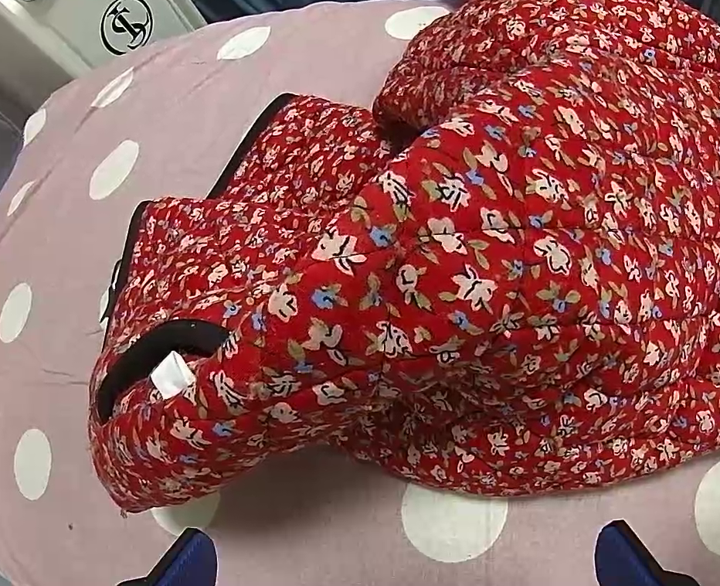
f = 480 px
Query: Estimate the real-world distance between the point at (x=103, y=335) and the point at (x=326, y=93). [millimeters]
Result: approximately 314 millimeters
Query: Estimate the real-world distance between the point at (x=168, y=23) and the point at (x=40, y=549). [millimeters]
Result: approximately 1062 millimeters
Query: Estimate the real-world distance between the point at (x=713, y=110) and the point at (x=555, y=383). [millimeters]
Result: approximately 200 millimeters
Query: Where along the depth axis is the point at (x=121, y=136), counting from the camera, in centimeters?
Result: approximately 51.0 centimeters
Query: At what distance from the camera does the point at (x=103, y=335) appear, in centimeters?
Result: approximately 41.0 centimeters
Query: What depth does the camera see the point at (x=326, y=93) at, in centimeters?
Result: approximately 44.3 centimeters
